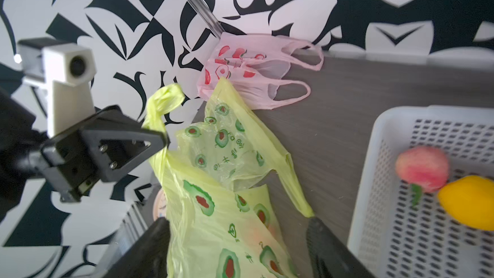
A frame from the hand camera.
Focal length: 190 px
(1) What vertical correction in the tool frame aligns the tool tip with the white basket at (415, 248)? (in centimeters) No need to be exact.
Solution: down: 22
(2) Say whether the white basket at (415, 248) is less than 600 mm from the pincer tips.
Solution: yes
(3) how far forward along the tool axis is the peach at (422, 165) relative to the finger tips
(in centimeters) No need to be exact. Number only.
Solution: 17
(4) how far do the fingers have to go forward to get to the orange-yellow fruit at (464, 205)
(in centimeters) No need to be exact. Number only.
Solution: 12
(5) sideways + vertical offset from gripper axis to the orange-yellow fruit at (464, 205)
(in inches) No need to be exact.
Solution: right: 11, then down: 5
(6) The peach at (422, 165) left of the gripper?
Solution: no
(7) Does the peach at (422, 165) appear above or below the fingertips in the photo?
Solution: above
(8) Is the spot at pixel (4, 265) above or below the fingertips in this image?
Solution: below
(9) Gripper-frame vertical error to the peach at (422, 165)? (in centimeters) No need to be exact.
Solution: down: 10
